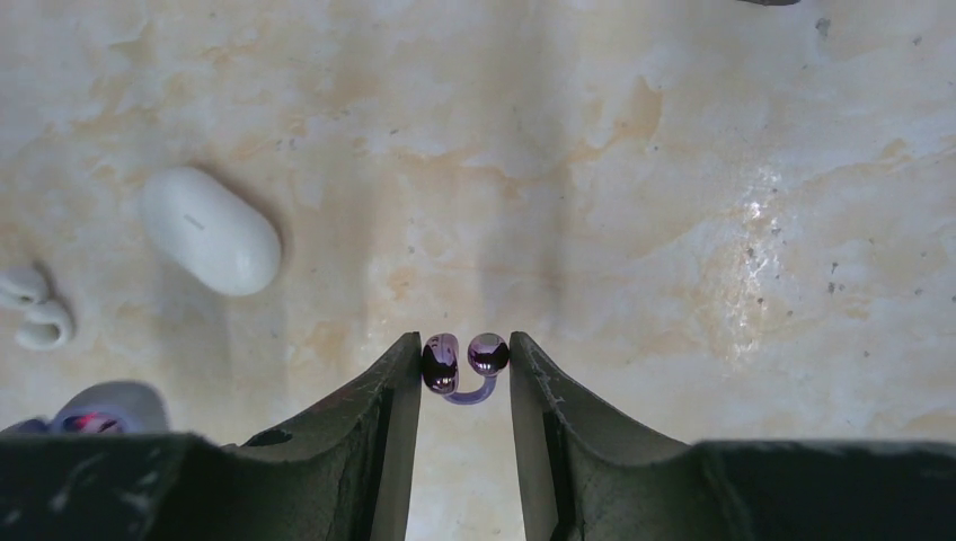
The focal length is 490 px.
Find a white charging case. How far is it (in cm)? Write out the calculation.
Position in the image: (207, 230)
Edges: (146, 184), (272, 278)
Apparent size = √((272 - 146)² + (278 - 184)²) = 157 px
True size ≈ 6.4 cm
Depth = focal length × true size / apparent size = 490 × 6.4 / 157 = 20.0 cm
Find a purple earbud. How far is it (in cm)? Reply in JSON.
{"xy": [486, 348], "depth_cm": 14.6}
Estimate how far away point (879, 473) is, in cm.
3.2
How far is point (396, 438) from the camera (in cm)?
9.5
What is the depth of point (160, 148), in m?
0.221
